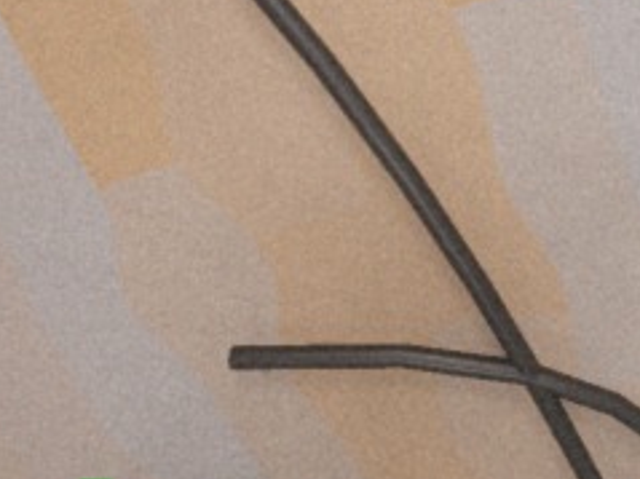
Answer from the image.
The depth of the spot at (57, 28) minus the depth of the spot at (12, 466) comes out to -2.6 inches.
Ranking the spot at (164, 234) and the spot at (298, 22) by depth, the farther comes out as the spot at (164, 234).
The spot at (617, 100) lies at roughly 6.1 inches from the camera.
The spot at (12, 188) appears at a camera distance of 8.1 inches.
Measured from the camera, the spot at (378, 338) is 7.9 inches away.
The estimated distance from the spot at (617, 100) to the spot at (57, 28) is 5.4 inches.
